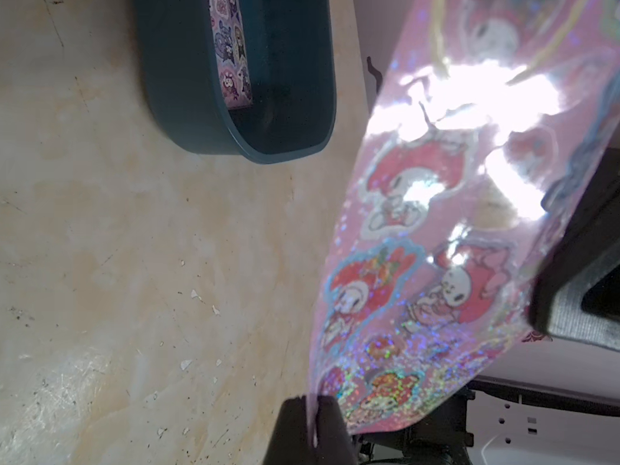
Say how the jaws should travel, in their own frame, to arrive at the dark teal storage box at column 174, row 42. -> 6.9 cm left; 6.2 cm up; 16.3 cm forward.
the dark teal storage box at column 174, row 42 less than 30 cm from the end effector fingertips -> Yep.
